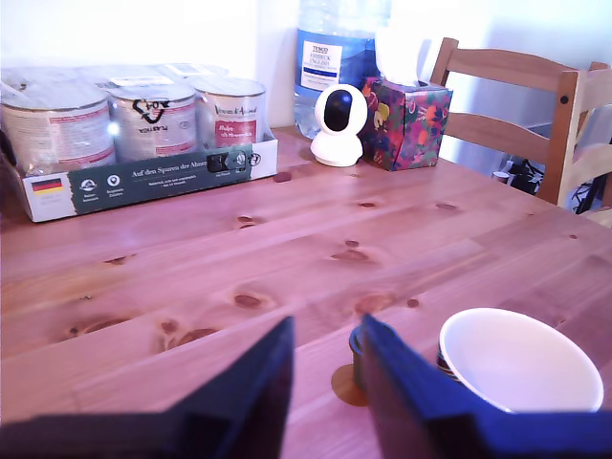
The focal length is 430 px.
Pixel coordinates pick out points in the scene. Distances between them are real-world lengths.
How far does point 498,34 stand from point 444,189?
0.68 metres

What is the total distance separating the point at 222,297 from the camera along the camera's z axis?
382 millimetres

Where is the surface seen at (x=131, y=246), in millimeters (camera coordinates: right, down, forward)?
(-175, 16, 437)

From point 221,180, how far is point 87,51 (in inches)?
10.07

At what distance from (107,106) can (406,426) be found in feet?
1.57

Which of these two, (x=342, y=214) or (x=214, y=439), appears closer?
(x=214, y=439)

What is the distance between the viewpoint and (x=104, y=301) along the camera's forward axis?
14.37 inches

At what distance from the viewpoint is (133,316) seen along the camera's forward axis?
1.156ft

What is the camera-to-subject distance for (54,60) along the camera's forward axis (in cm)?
57.2

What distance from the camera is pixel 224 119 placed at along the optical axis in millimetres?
545

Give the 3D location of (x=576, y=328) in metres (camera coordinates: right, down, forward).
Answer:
(0.238, 0.087, 0.386)

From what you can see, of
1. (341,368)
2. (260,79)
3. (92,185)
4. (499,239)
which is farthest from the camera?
(260,79)

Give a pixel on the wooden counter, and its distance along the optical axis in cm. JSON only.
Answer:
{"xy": [401, 240], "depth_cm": 49.7}

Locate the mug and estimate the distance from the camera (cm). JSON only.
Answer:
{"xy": [521, 368], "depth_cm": 27.8}

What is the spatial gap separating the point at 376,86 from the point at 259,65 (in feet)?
0.69

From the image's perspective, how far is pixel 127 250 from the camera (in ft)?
1.42

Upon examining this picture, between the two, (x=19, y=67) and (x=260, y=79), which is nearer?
(x=19, y=67)

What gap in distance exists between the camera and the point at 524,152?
0.84 meters

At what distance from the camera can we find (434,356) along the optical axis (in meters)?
0.34
